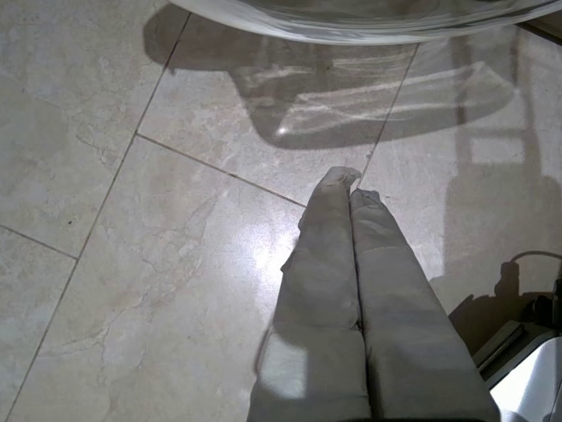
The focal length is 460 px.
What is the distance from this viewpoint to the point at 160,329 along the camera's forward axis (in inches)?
25.14

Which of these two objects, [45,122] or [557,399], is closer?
[557,399]

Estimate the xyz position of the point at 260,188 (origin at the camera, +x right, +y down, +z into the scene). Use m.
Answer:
(-0.027, -0.031, 0.648)

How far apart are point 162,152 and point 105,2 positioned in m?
0.23

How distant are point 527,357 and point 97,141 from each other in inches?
23.55

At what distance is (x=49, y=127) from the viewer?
65.7 centimetres

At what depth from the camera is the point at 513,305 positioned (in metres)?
0.63

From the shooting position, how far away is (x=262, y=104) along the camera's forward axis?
65.6cm

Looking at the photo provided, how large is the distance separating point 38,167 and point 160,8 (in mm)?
289

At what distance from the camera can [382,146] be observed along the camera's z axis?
648mm

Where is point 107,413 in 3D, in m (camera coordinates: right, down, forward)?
(-0.243, 0.286, 0.635)

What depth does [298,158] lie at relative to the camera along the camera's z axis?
650 millimetres

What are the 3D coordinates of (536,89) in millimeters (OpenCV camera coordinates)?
(381, -180, 647)

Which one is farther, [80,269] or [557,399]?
[80,269]

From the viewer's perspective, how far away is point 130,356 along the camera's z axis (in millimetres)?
638

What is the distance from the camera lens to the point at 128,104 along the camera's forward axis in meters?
0.66

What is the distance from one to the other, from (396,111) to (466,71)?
12.2 cm

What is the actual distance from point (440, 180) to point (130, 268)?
0.46 m

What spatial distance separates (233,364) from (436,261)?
0.33m

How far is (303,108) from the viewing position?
65.5 cm
